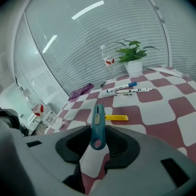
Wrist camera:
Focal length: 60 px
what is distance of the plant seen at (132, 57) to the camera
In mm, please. Around 220mm.
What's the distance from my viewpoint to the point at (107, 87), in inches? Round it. I'd estimate 14in.
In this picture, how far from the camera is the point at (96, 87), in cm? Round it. Approximately 41cm.
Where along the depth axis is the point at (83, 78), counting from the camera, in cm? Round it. The point at (83, 78) sits about 54cm away.
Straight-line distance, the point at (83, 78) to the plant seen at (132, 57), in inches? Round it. That's roughly 17in.
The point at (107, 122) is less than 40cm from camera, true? yes
